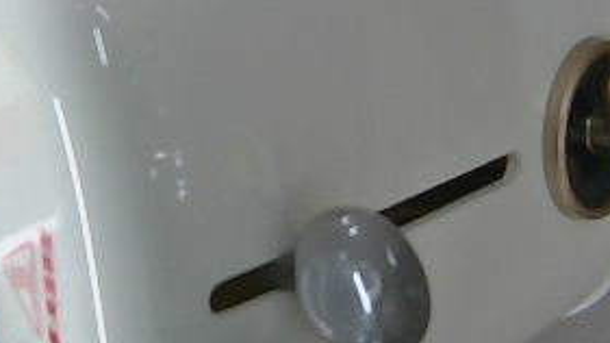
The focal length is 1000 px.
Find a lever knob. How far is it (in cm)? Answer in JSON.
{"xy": [363, 285], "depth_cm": 15.2}
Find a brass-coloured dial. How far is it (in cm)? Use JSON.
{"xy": [608, 159], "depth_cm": 21.7}
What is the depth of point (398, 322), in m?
0.15
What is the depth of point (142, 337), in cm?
15.3
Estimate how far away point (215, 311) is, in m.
0.16
